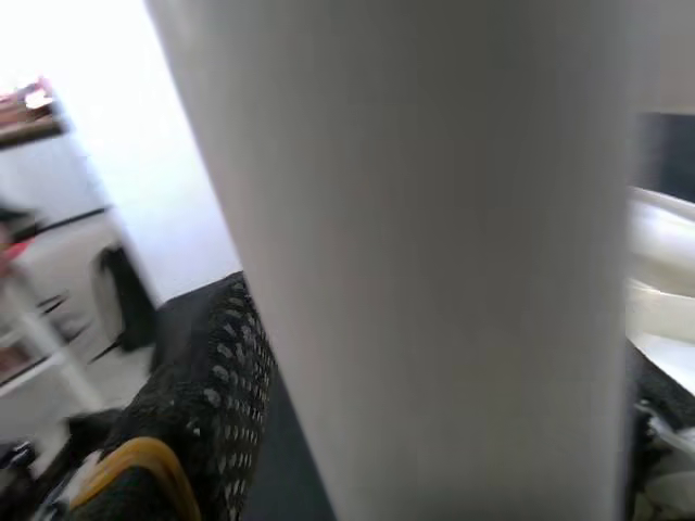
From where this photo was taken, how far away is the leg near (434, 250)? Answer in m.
0.051 m

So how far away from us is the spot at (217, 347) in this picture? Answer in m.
0.067 m

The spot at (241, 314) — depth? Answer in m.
0.073 m

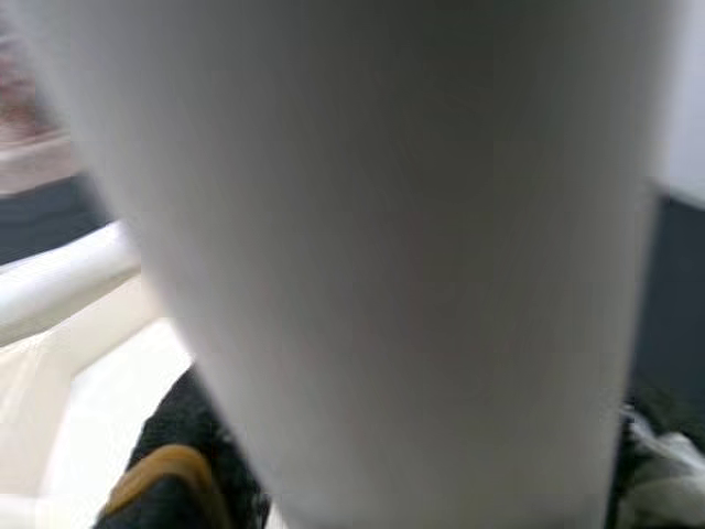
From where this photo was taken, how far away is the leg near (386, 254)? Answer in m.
0.046 m

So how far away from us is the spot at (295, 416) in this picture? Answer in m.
0.059 m

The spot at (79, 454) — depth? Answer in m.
0.203 m

